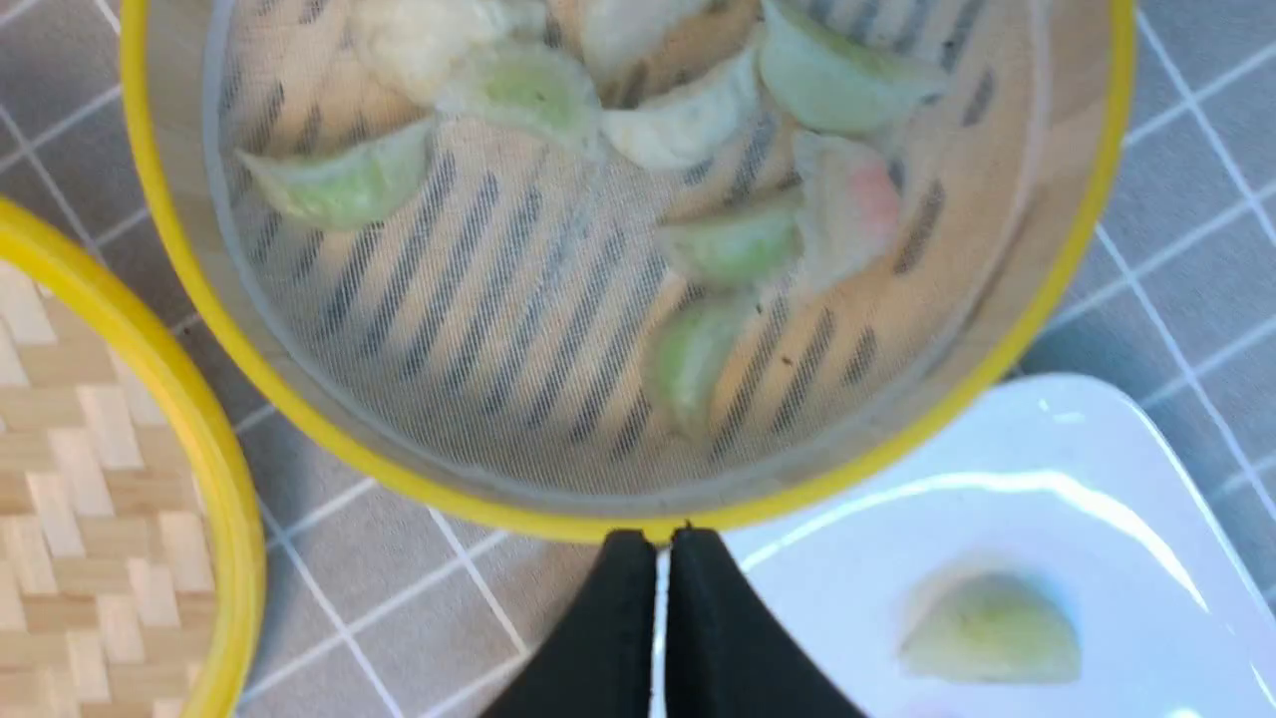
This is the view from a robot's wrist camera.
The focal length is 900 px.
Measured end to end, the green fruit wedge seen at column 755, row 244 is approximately 3.8 centimeters.
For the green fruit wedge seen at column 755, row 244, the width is 2.3 centimeters.
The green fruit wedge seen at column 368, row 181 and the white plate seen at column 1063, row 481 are 23.3 centimeters apart.
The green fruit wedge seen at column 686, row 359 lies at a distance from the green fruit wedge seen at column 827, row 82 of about 8.9 centimeters.
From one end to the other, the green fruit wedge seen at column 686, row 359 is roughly 3.9 centimeters.
